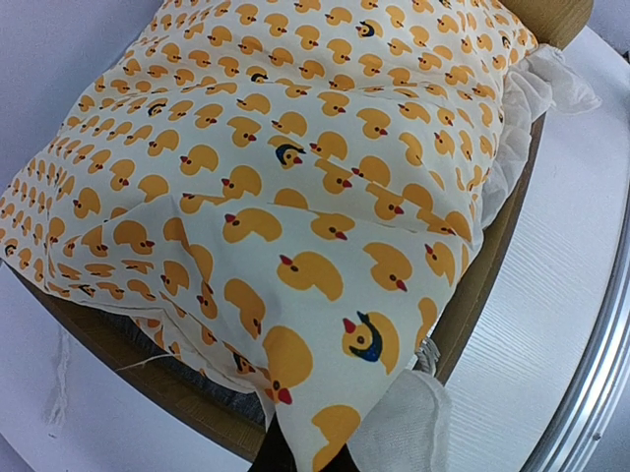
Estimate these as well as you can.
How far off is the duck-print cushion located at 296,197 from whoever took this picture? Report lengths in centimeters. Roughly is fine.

15 centimeters.

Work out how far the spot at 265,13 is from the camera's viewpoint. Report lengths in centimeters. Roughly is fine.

18 centimeters.

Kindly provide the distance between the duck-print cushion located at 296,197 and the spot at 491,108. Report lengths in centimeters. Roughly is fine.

16 centimeters.

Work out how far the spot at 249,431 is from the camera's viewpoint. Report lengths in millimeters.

216 millimeters.

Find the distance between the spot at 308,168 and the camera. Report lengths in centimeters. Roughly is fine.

15 centimeters.

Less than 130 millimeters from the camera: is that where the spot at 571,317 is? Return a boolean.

False

